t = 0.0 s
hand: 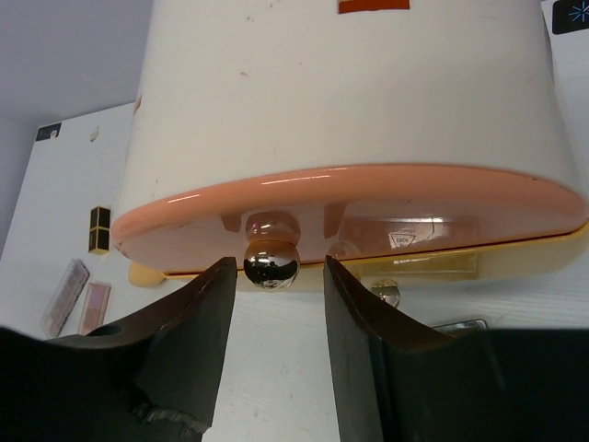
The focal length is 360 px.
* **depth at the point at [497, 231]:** 12 cm
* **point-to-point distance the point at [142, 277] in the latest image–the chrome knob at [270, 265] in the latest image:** 38 cm
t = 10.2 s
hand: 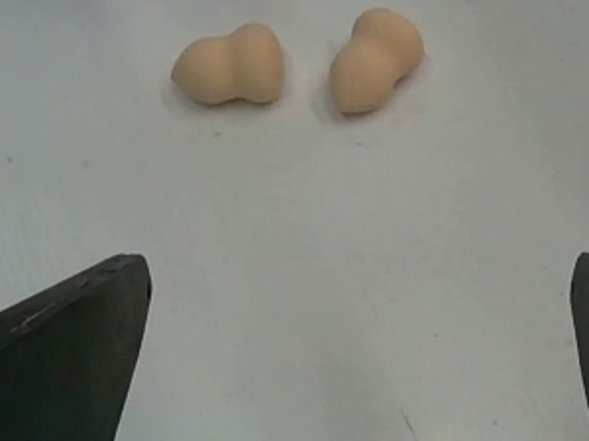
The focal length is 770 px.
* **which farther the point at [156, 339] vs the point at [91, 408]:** the point at [156, 339]
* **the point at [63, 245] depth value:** 38 cm
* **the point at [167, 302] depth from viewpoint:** 36 cm
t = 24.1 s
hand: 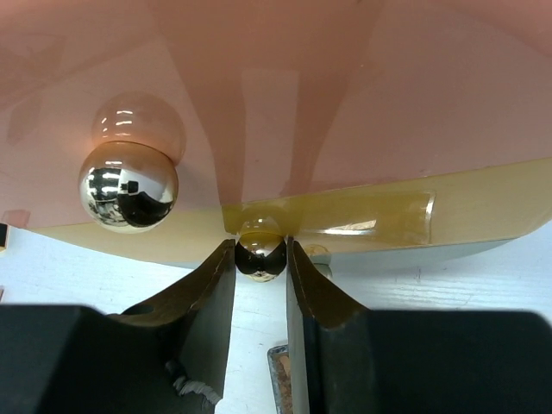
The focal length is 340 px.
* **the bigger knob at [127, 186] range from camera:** 8 cm
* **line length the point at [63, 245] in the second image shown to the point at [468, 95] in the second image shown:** 21 cm
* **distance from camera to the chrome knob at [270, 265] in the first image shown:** 14 cm
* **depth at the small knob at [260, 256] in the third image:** 14 cm
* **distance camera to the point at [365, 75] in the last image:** 7 cm
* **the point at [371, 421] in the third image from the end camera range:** 7 cm
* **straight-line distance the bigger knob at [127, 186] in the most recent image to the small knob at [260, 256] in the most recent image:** 7 cm
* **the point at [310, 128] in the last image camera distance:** 8 cm
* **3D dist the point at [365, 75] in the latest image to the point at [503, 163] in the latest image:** 5 cm
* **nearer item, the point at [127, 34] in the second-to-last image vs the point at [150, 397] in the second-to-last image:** the point at [150, 397] in the second-to-last image
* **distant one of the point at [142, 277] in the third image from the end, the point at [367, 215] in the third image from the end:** the point at [142, 277] in the third image from the end
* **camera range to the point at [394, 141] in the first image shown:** 10 cm
